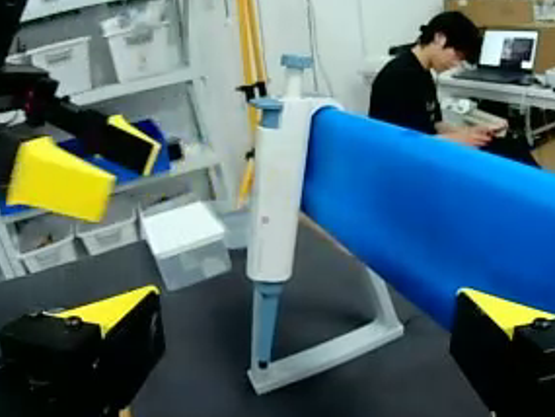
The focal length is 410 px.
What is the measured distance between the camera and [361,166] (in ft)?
0.652

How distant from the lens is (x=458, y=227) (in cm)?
13.8

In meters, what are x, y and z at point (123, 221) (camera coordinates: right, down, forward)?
(-0.778, 0.080, 1.987)

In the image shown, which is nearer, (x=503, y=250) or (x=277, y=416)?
(x=503, y=250)

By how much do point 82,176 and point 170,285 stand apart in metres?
0.443

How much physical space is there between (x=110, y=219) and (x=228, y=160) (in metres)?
0.836

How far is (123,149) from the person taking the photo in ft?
0.768

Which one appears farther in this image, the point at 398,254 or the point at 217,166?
the point at 217,166

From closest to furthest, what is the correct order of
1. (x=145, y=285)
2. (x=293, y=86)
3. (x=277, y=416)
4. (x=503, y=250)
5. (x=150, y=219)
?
(x=503, y=250) → (x=293, y=86) → (x=277, y=416) → (x=145, y=285) → (x=150, y=219)

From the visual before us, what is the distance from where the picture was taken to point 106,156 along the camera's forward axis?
0.772ft

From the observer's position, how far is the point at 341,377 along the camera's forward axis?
0.379 m

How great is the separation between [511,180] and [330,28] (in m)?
2.687

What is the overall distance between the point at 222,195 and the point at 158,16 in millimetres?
1101

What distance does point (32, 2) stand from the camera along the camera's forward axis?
1.432 metres

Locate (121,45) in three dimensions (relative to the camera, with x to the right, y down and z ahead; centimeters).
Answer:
(-67.9, -66.9, 156.9)

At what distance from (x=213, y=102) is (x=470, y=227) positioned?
2.333 meters

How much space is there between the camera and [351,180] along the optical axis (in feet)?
0.683

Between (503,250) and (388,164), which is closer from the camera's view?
(503,250)

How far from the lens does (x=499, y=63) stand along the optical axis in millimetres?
1754

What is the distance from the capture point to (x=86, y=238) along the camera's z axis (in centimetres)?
183.3

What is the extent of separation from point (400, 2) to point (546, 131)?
158.4cm

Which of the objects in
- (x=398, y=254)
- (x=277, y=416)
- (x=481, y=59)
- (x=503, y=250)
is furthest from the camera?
(x=481, y=59)

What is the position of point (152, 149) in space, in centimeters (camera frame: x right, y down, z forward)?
(-7.5, -3.4, 23.8)
